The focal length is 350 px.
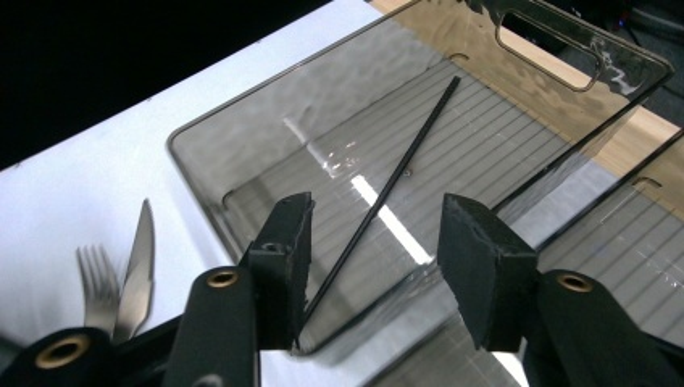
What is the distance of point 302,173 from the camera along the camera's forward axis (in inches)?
10.98

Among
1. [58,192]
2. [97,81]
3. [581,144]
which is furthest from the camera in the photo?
[97,81]

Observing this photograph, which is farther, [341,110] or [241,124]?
[341,110]

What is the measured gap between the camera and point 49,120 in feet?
1.513

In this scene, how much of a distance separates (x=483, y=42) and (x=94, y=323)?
14.32 inches

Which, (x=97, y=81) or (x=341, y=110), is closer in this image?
(x=341, y=110)

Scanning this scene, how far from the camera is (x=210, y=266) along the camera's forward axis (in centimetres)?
24.9

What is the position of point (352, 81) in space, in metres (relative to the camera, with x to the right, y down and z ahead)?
(0.008, -0.088, 0.274)

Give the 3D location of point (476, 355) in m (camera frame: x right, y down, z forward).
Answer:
(0.078, 0.094, 0.201)

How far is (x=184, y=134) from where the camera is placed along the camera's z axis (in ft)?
0.704

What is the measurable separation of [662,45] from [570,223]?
1.511 meters

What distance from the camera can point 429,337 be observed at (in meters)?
0.209

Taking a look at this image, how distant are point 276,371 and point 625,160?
284 millimetres

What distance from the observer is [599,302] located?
0.201 ft

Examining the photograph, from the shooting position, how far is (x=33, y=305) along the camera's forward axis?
0.248 m

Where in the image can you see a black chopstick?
(386, 189)

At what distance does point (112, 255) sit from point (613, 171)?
37.3cm

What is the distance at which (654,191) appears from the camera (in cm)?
23.9
